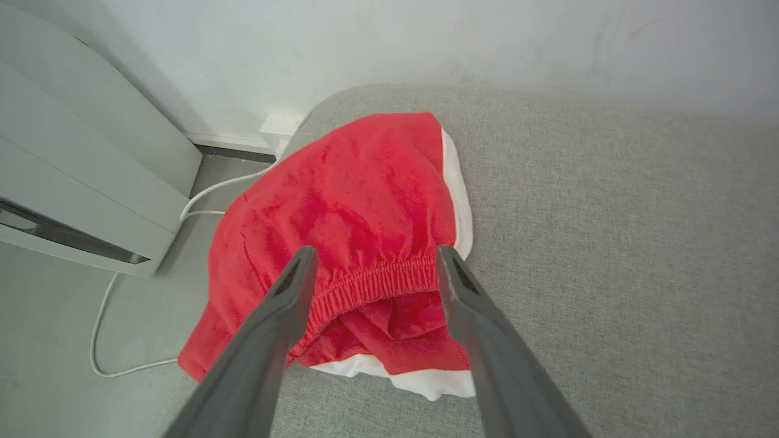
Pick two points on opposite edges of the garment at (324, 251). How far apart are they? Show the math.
Physical span ≈ 17.6 cm
Opposite edges: (324, 136), (326, 372)
Span in the image = √((326 − 324)² + (372 − 136)²) = 236 px
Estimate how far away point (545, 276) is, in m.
0.19
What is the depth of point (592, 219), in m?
0.21
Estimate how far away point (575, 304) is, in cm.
18.2
